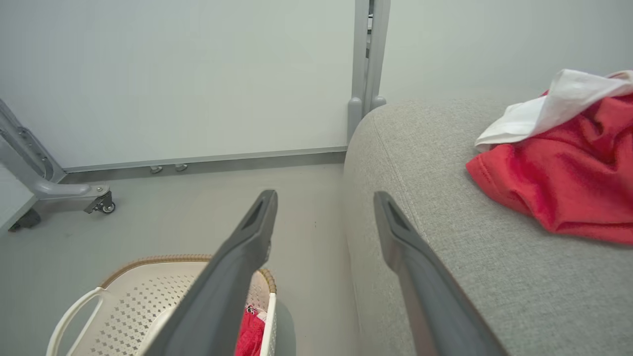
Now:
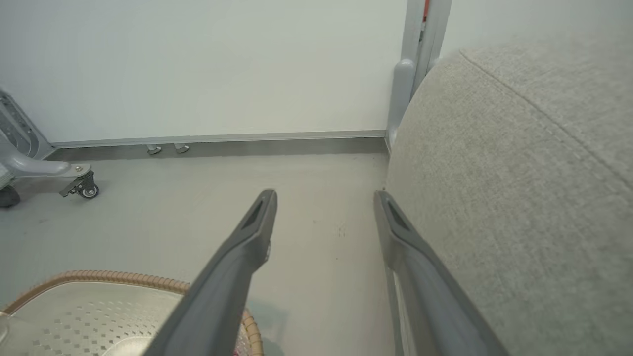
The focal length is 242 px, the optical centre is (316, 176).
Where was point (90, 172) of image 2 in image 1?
[109, 191]
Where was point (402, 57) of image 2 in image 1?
[353, 96]
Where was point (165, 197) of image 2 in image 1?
[175, 208]
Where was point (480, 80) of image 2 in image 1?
[374, 137]
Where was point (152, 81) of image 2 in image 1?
[160, 117]
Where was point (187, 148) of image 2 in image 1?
[185, 167]
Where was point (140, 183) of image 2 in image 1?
[150, 198]
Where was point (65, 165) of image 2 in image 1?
[87, 187]
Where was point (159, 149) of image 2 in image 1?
[160, 168]
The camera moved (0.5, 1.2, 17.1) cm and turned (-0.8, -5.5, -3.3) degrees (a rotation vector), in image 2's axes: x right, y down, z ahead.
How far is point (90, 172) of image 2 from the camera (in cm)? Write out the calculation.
Match in image 1: (109, 191)
Lens distortion: too large to triangulate
Estimated depth ≈ 53.6 cm
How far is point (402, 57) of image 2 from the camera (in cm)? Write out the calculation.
Match in image 1: (353, 96)
Lens distortion: small
Corrected for the turn = (353, 96) rotated by (0.8, 5.5, 3.3) degrees = (382, 94)
Shift in y = 94 - 57 = 37 px
Pixels from centre = 94 - 176 = -82 px
Depth = (focal length * move down - pixels from centre * move ahead) / shift = (242 * 1.2 - (-82) * 17.1) / 37 = (290.4 - (-1402.2)) / 37 = 1692.6 / 37 = 45.7 cm
